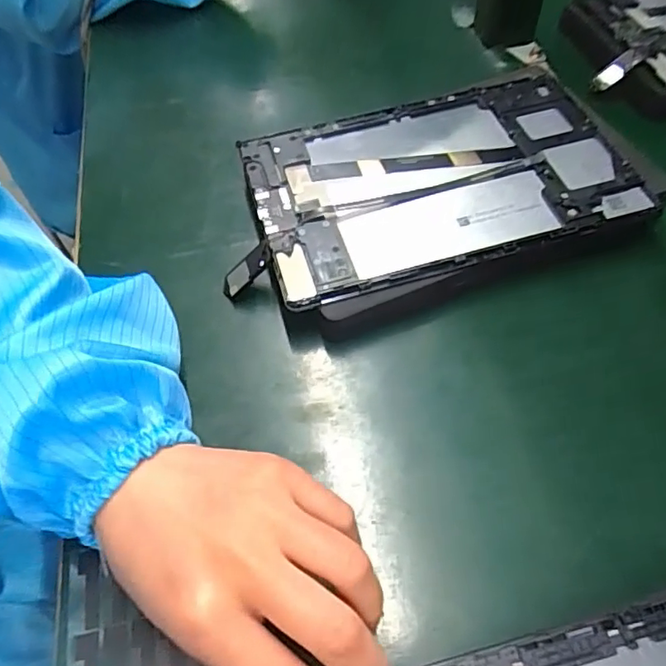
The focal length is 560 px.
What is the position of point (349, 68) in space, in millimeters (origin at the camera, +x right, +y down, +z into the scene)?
(17, -262, 554)

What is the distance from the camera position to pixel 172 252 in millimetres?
378

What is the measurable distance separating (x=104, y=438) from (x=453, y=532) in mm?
168

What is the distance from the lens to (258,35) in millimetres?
552

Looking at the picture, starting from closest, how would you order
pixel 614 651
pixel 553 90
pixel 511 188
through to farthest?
pixel 614 651 → pixel 511 188 → pixel 553 90

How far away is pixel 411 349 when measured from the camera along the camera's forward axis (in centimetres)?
32.3

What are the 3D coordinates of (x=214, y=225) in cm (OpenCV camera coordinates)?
(-8.1, -7.3, 38.1)

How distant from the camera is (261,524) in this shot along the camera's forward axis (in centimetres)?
19.9

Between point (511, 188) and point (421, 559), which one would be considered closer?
point (421, 559)

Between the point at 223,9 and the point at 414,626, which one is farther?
the point at 223,9

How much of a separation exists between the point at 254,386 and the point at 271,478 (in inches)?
4.37

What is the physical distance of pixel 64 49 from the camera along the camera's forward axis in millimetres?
576

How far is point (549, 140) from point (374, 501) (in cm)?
27.1

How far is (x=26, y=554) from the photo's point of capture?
33.4cm

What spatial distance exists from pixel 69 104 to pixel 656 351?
2.168 feet

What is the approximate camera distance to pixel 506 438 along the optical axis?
29.5 cm

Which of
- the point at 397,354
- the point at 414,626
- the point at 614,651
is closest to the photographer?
the point at 614,651

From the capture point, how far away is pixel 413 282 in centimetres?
32.6

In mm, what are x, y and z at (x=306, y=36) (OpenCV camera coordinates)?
(-25, -282, 535)

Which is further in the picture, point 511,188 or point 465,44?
point 465,44

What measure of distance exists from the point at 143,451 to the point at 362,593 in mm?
106

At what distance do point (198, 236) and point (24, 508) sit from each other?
20.7 cm

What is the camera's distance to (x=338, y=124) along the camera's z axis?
0.395 metres
